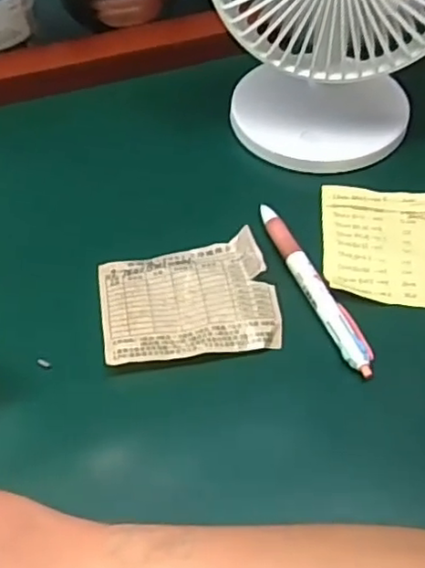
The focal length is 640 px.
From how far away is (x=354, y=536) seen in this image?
0.890 ft

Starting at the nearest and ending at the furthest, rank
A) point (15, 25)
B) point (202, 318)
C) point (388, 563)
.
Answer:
point (388, 563) → point (202, 318) → point (15, 25)

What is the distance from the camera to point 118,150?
567 mm

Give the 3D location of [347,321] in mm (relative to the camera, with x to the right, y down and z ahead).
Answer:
(80, 23, 382)

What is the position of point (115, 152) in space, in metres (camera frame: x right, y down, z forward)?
(-0.088, -0.119, 0.569)

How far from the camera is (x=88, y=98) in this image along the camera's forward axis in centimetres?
55.1

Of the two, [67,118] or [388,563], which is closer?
[388,563]

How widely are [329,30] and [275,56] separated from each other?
0.039 meters

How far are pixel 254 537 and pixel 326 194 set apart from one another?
10.46 inches

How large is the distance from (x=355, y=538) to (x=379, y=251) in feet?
0.696

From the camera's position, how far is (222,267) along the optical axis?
41.1 cm

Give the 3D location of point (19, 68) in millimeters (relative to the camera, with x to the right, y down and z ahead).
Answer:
(-166, -185, 538)

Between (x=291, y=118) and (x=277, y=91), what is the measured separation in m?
0.028

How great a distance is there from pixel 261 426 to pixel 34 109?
0.393 meters

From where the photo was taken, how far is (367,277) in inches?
16.60

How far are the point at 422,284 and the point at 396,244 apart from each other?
0.114ft

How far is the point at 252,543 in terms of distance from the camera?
10.55 inches

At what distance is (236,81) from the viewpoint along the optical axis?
520mm

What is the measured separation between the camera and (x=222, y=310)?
38.8cm

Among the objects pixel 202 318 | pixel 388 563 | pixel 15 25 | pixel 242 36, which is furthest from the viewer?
pixel 15 25

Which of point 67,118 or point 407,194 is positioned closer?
point 407,194

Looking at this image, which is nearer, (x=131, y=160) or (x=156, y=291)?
(x=156, y=291)

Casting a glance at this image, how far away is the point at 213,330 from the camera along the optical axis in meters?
0.379
